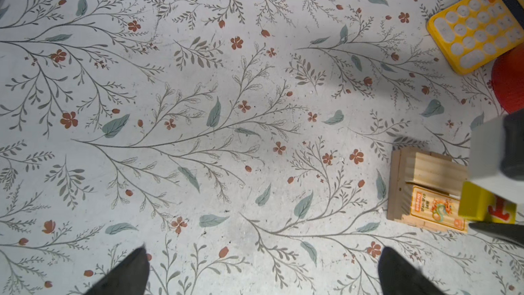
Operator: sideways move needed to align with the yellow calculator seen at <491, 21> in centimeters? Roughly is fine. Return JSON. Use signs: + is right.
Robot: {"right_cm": 32}
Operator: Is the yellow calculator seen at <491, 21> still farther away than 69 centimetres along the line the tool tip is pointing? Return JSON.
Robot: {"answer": false}
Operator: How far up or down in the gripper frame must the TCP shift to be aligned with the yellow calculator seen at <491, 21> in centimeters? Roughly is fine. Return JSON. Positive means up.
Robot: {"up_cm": 7}
